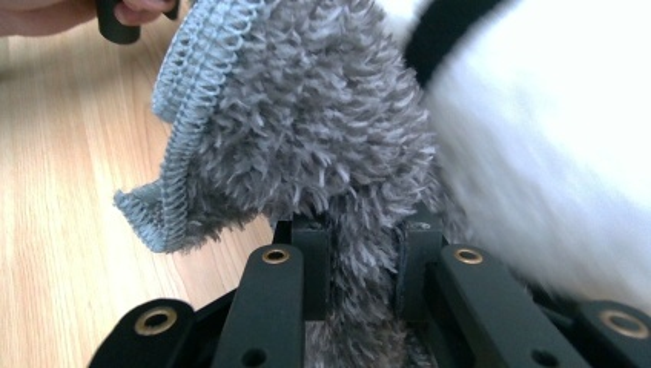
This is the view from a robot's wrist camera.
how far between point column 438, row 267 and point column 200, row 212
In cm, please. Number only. 6.1
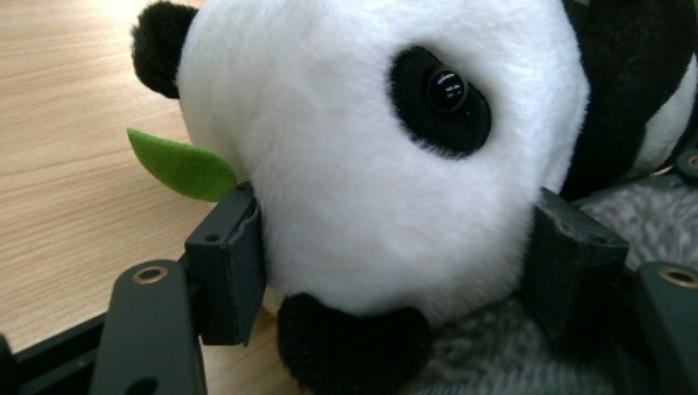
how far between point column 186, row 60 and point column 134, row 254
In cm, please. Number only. 7.4
